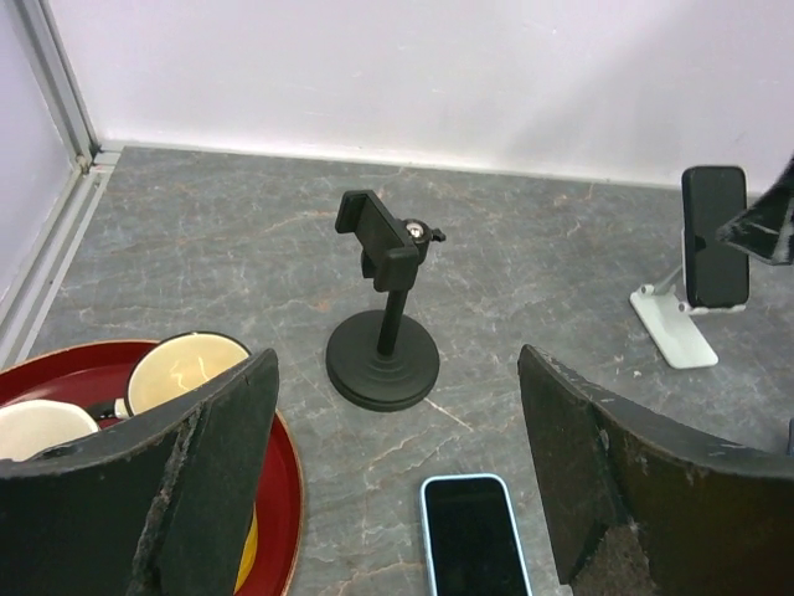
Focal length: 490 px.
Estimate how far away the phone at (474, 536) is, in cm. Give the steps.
Real span ≈ 7.6 cm
Edges: (424, 541), (517, 532)
Span in the image = √((517 − 424)² + (541 − 532)²) = 93 px
Depth = focal length × real span / span in the image = 490 × 7.6 / 93 = 40.0 cm
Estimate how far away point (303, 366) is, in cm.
46.8
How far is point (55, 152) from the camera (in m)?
0.602
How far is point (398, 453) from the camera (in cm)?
42.7
